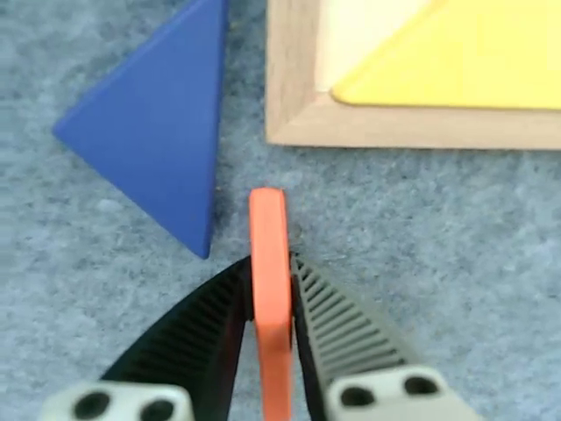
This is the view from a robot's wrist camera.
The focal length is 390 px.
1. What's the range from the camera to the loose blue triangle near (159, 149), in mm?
96
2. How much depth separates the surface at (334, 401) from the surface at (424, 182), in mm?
36
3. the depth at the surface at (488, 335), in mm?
146
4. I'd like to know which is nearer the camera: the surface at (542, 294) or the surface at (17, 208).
surface at (17, 208)
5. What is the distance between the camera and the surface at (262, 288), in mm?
109
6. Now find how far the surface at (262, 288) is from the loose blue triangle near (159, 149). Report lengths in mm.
45
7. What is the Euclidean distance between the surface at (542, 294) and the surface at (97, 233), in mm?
143
